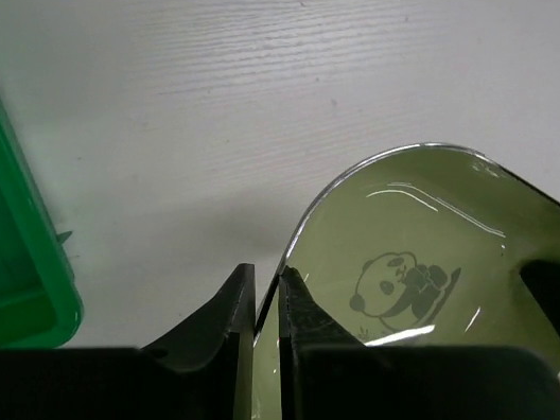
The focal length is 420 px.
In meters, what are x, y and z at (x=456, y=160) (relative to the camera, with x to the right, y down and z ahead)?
(0.071, -0.020, 0.167)

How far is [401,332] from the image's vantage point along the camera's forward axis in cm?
18.4

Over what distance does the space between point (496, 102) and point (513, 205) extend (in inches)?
7.18

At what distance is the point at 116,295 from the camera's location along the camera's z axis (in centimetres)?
28.1

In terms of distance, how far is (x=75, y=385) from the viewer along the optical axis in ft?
0.10

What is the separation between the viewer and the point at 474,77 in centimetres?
31.1

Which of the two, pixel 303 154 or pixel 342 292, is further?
pixel 303 154

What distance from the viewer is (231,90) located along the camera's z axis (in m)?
0.27

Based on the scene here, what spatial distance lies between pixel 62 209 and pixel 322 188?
17.4 cm

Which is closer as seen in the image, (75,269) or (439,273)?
(439,273)

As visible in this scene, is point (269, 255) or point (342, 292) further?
point (269, 255)

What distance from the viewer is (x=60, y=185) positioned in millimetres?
260

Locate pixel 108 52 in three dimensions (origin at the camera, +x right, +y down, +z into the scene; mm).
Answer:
(-103, -94, 252)

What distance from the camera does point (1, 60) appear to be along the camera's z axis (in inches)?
9.44

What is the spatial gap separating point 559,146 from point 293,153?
23.0cm

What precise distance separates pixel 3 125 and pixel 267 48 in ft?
0.52

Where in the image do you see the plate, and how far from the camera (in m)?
(440, 233), 0.176 m

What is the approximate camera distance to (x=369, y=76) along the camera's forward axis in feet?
0.96
